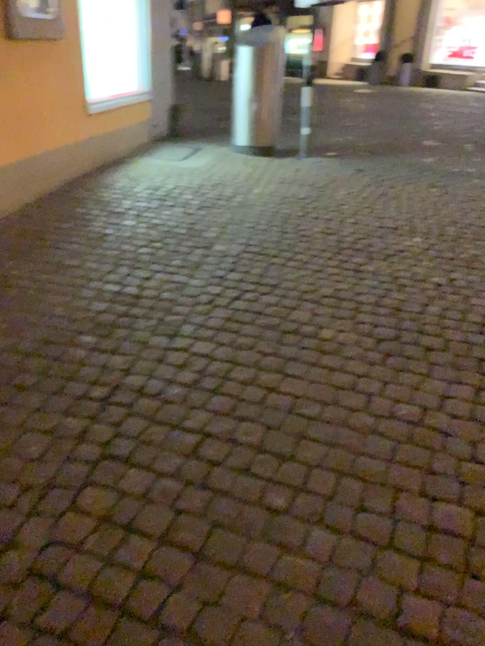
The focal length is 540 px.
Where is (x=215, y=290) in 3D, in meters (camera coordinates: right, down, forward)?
(-0.14, -0.14, 2.88)

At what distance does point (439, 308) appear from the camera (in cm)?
276

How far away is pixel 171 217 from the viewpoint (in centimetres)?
393

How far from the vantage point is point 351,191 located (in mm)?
4730

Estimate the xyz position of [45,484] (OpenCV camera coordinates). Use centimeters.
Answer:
(-59, 51, 165)

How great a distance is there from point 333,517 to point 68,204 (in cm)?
321

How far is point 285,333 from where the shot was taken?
97.6 inches

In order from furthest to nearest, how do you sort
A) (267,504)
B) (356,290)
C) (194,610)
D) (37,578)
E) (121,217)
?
(121,217), (356,290), (267,504), (37,578), (194,610)

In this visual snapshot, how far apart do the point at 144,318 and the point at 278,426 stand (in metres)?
0.99

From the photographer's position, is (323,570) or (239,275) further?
(239,275)

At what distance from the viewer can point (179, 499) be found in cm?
160

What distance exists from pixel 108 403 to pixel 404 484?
1067mm

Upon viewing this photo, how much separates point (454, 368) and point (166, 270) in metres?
1.64

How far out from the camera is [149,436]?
185cm

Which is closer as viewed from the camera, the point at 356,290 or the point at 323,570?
the point at 323,570

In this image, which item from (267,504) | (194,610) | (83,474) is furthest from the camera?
(83,474)

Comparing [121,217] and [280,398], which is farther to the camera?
[121,217]

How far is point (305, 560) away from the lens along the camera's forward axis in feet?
4.64

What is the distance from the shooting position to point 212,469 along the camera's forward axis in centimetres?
171

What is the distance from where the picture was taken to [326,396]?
81.0 inches

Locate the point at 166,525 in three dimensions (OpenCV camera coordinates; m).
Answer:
(-0.21, 0.58, 1.51)

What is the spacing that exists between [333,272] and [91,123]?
2975mm

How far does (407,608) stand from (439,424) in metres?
0.76
